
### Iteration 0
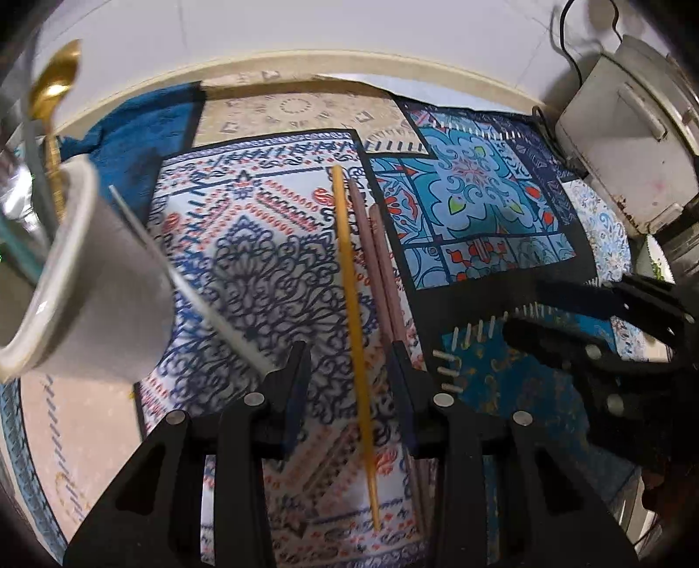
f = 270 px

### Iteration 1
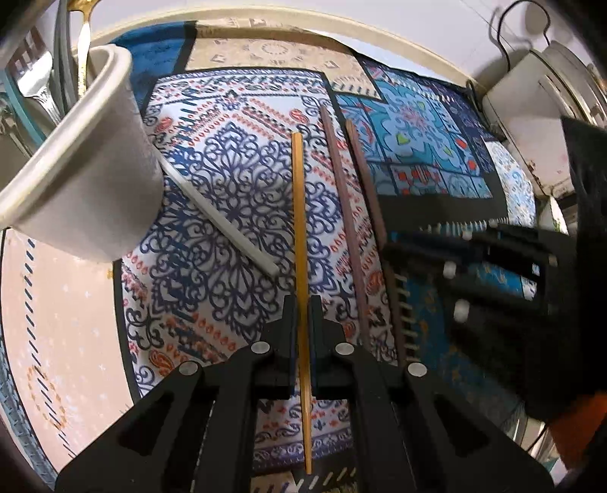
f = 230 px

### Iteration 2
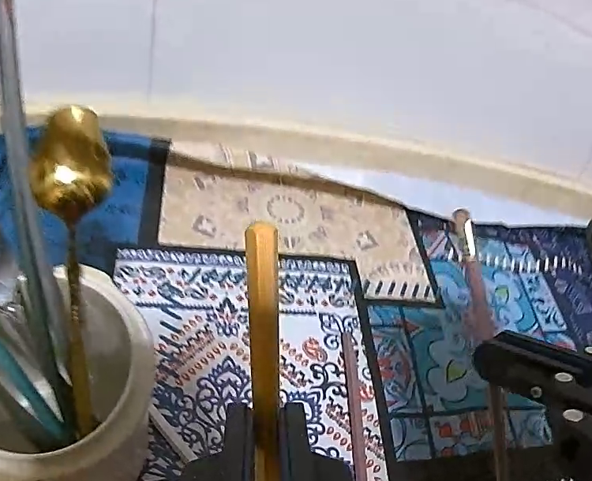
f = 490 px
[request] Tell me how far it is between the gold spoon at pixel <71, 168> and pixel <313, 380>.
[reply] 189 millimetres
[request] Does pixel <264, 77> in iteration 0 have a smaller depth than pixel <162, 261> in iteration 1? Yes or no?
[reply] no
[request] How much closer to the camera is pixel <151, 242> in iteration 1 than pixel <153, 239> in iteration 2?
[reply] 217 millimetres
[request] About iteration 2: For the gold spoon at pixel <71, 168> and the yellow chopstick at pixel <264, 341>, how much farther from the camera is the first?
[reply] 48 millimetres
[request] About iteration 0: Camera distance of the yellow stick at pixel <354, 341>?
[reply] 142 millimetres
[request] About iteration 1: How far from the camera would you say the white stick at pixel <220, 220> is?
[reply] 130 millimetres
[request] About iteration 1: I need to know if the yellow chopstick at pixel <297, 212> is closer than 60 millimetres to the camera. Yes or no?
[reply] no
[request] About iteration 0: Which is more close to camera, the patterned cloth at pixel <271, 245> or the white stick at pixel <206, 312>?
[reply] the white stick
